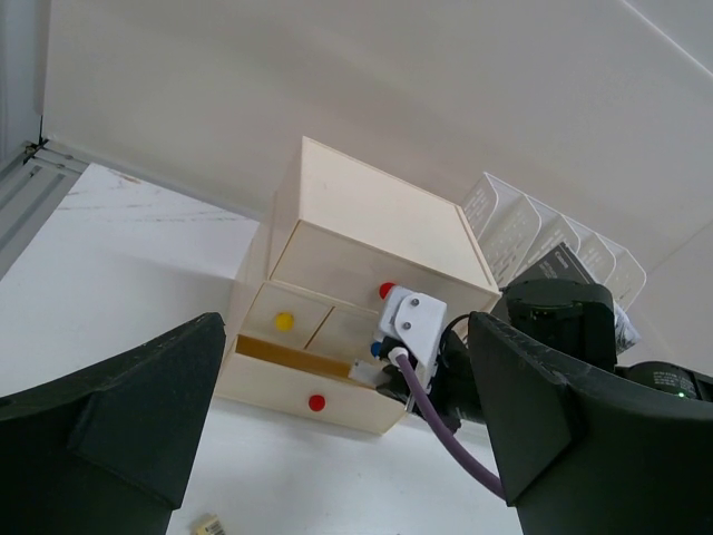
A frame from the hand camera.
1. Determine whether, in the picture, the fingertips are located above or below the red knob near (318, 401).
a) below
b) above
b
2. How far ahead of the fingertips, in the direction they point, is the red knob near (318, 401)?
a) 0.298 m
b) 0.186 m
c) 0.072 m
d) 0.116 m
d
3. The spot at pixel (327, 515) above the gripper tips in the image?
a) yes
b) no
b
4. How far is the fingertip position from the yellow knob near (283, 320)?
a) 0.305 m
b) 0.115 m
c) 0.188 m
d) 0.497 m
a
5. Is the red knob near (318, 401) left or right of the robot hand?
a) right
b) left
b
